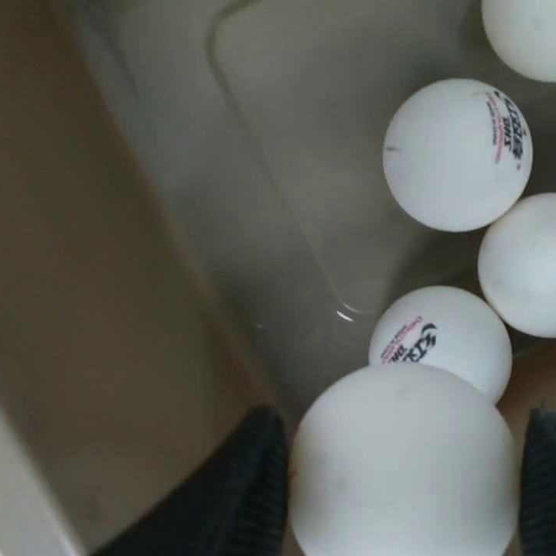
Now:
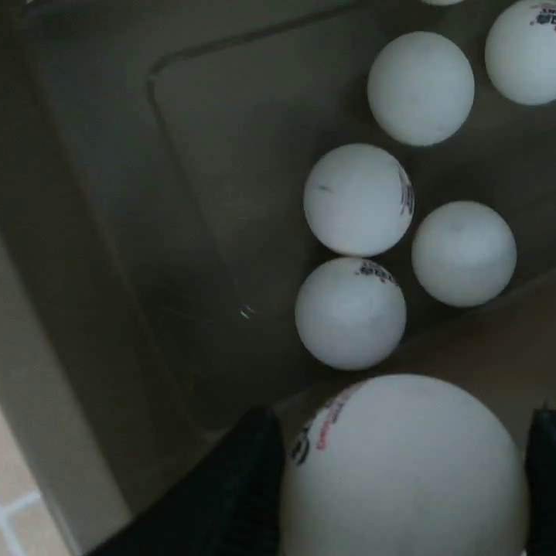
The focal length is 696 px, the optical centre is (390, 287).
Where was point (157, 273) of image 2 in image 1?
[236, 271]
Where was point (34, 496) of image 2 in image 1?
hidden
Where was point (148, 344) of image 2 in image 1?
[231, 354]
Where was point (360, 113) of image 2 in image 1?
[480, 40]
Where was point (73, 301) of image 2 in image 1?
[88, 350]
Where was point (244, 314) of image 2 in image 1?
[340, 314]
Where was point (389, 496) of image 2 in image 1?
moved
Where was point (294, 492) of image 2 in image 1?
on the gripper
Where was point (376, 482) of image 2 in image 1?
moved
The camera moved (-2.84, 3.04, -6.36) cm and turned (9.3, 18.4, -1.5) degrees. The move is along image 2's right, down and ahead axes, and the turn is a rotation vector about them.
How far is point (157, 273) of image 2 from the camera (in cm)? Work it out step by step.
Match in image 1: (236, 271)
Lens distortion: small
Without the rotation = (236, 271) rotated by (-9.3, -18.4, 1.5) degrees = (-31, 383)
Disparity in x = -31 - 157 = -188 px
Pixels from centre = -31 - 390 = -421 px
Depth = (focal length * move right - pixels from centre * move ahead) / disparity = (696 * (-2.84) - (-421) * (-6.36)) / (-188) = (-1976.64 - 2677.56) / (-188) = -4654.2 / (-188) = 24.8 cm
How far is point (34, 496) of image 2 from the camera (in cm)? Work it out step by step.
Match in image 1: hidden, so can't triangulate
Depth by eye ≈ 23.3 cm
